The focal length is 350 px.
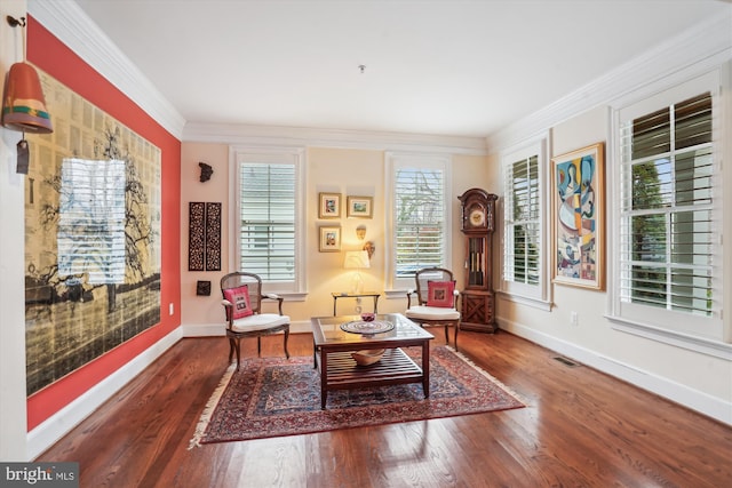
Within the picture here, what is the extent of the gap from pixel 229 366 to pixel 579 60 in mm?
4260

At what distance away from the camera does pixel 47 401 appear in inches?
83.1

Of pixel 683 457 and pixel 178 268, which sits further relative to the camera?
pixel 178 268

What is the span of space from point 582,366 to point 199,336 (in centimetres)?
442

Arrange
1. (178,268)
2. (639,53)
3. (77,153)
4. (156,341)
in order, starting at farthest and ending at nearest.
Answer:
(178,268) → (156,341) → (639,53) → (77,153)

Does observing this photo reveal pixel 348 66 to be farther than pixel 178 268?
No

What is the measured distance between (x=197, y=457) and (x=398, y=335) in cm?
158

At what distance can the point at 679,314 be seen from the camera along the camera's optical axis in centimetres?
267

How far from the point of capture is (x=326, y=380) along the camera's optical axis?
8.62 ft

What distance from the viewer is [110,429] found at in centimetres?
231

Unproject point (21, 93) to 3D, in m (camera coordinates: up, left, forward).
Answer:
(0.57, 1.30, 1.31)

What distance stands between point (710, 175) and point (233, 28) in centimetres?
355

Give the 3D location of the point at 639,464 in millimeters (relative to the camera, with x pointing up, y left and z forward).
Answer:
(-1233, -1529, 1945)

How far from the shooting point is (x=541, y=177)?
4082 mm

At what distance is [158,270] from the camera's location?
148 inches

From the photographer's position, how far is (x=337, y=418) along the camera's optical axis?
243cm

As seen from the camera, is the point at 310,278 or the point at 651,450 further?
the point at 310,278

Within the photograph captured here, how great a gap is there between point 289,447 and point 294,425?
0.24 m

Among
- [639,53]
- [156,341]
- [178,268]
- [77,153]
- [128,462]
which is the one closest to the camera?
[128,462]

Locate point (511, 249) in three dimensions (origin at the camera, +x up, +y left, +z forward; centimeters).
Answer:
(-8, -196, 467)

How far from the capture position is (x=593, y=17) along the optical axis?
7.81ft

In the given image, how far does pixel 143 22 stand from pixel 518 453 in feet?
12.1

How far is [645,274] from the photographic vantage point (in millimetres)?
2939
